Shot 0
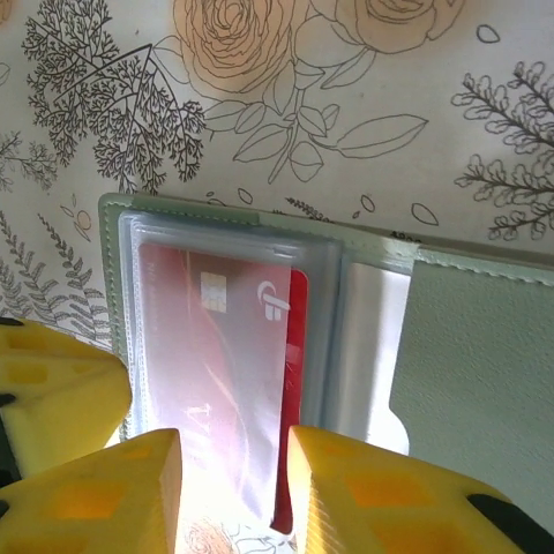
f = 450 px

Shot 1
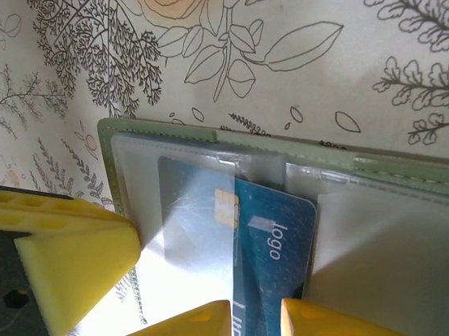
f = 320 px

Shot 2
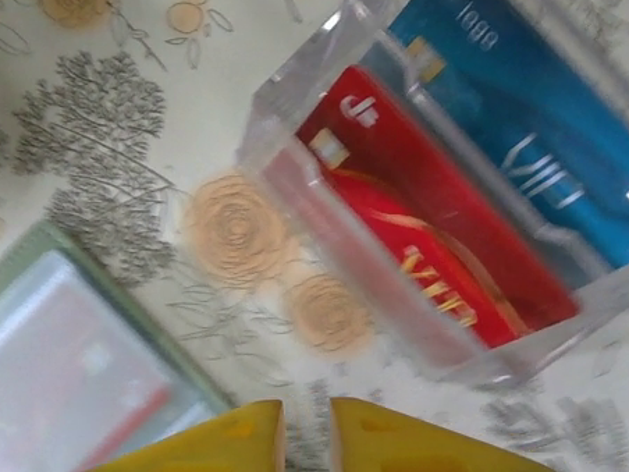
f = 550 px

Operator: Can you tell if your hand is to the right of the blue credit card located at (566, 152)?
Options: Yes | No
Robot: No
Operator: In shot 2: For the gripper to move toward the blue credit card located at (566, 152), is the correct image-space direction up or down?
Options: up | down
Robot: up
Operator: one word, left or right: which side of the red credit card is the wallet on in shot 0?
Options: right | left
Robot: right
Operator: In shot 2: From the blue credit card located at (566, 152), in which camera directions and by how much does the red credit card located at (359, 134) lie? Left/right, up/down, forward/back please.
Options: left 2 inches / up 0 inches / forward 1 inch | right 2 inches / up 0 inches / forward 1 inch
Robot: left 2 inches / up 0 inches / forward 1 inch
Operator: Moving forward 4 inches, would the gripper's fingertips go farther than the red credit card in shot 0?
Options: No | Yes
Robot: Yes
